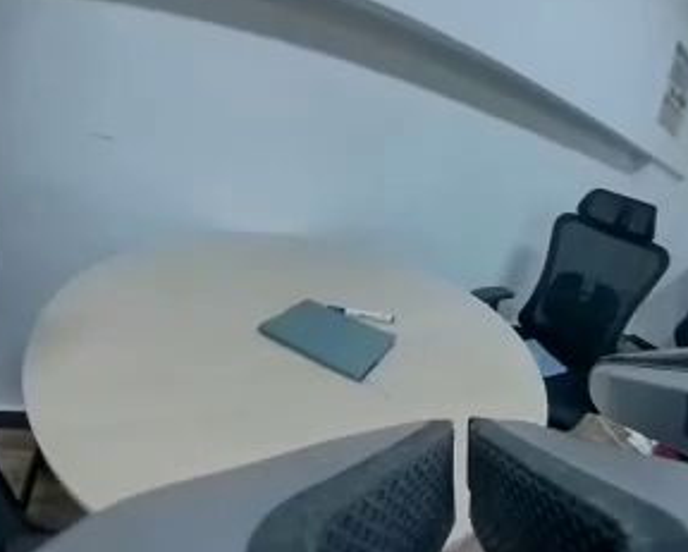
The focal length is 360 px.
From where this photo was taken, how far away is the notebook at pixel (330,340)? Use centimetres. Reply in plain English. Roughly 69 centimeters.
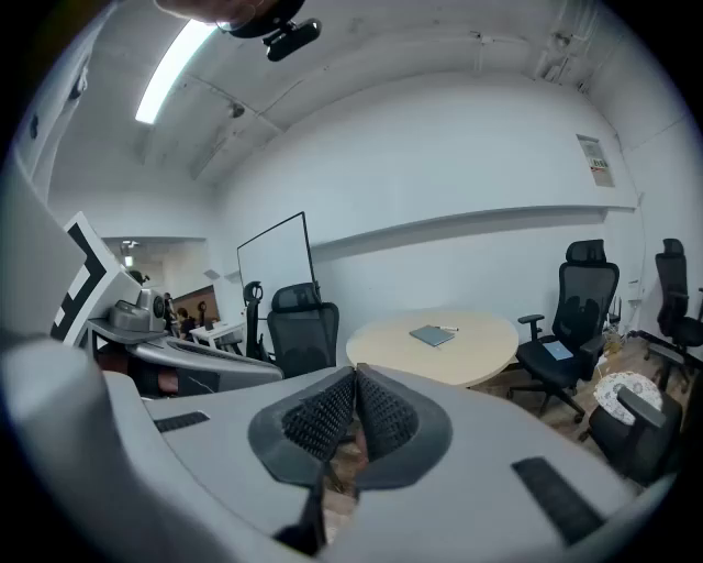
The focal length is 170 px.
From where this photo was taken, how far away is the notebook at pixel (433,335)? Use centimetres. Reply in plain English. Roughly 85 centimeters.
